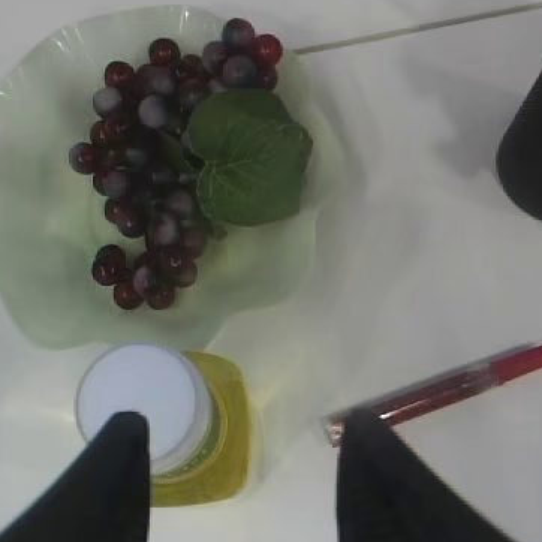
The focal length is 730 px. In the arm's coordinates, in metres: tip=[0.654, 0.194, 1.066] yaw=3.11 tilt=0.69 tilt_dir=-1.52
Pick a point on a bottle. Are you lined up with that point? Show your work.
Bottle: at (189, 396)
Spot straight below the gripper: (268, 497)
Offset right in the picture ≈ -0.022 m
Offset up in the picture ≈ 0.025 m
Picture right, in the arm's axes = (cos(yaw), sin(yaw)) = (cos(3.11), sin(3.11)) = (-1.000, 0.032)
Picture up, in the arm's axes = (-sin(yaw), cos(yaw)) = (-0.032, -1.000)
Move = offset right · picture right + offset up · picture up = -0.022 · (-1.000, 0.032) + 0.025 · (-0.032, -1.000) = (0.021, -0.026) m
Goal = tip + move = (0.654, 0.194) + (0.021, -0.026) = (0.675, 0.168) m
Distance to move = √(0.021² + (-0.026)²) = 0.033 m
Lined up (within 0.02 m)? 0.033 ≥ 0.02, so no
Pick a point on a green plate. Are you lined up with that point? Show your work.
Green plate: at (33, 228)
Spot straight below the gripper: (268, 497)
Offset right in the picture ≈ -0.143 m
Offset up in the picture ≈ 0.155 m
Picture right, in the arm's axes = (cos(yaw), sin(yaw)) = (cos(3.11), sin(3.11)) = (-1.000, 0.032)
Picture up, in the arm's axes = (-sin(yaw), cos(yaw)) = (-0.032, -1.000)
Move = offset right · picture right + offset up · picture up = -0.143 · (-1.000, 0.032) + 0.155 · (-0.032, -1.000) = (0.138, -0.160) m
Goal = tip + move = (0.654, 0.194) + (0.138, -0.160) = (0.792, 0.034) m
Distance to move = √(0.138² + (-0.160)²) = 0.211 m
Lined up (within 0.02 m)? 0.211 ≥ 0.02, so no
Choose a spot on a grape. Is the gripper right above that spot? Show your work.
Grape: at (238, 30)
Spot straight below the gripper: (268, 497)
Offset right in the picture ≈ -0.015 m
Offset up in the picture ≈ 0.244 m
Picture right, in the arm's axes = (cos(yaw), sin(yaw)) = (cos(3.11), sin(3.11)) = (-1.000, 0.032)
Picture up, in the arm's axes = (-sin(yaw), cos(yaw)) = (-0.032, -1.000)
Move = offset right · picture right + offset up · picture up = -0.015 · (-1.000, 0.032) + 0.244 · (-0.032, -1.000) = (0.007, -0.244) m
Goal = tip + move = (0.654, 0.194) + (0.007, -0.244) = (0.661, -0.050) m
Distance to move = √(0.007² + (-0.244)²) = 0.244 m
Lined up (within 0.02 m)? 0.244 ≥ 0.02, so no
